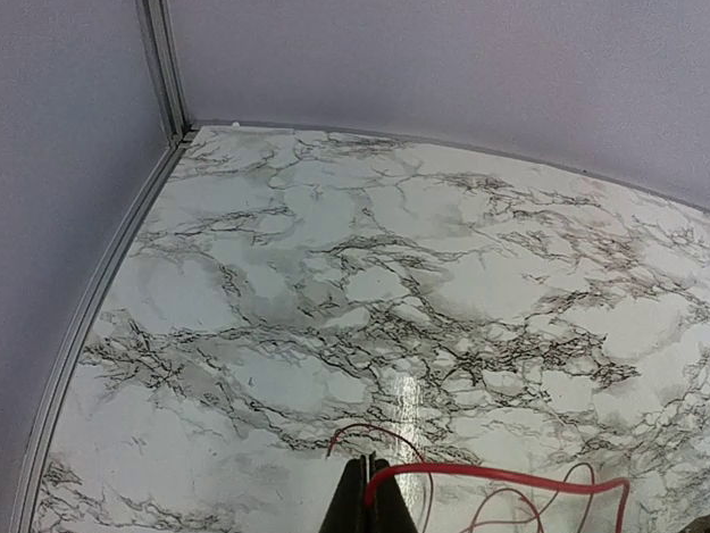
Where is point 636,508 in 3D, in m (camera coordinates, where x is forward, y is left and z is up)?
(0.227, -0.248, -0.212)

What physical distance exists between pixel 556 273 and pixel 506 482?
23.0 cm

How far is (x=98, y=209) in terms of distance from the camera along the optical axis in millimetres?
385

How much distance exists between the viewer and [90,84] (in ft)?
1.069

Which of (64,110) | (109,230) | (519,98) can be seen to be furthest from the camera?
(519,98)

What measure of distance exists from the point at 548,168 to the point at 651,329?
27.0cm

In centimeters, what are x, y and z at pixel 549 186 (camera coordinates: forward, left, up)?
(47.1, -26.4, 11.0)

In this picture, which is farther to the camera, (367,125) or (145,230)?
(367,125)

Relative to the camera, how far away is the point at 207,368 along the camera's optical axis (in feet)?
0.971

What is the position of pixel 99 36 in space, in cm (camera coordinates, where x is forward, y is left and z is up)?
(31.6, 29.1, 26.2)

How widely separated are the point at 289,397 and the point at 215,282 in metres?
0.133

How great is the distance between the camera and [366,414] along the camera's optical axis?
0.283 m

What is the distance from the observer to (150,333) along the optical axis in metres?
0.310

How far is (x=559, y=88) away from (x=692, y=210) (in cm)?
35.6

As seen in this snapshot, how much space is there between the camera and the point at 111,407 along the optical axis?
0.872ft

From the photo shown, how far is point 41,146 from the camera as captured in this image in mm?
274

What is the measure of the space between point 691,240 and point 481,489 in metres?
0.523

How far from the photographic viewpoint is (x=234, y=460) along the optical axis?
0.831ft

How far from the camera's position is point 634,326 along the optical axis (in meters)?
0.343

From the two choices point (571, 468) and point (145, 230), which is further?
point (145, 230)

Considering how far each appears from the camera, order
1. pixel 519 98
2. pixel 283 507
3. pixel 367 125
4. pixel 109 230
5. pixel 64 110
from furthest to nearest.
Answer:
pixel 367 125
pixel 519 98
pixel 109 230
pixel 64 110
pixel 283 507

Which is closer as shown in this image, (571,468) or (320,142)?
(571,468)

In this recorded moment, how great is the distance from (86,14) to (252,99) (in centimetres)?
26.6
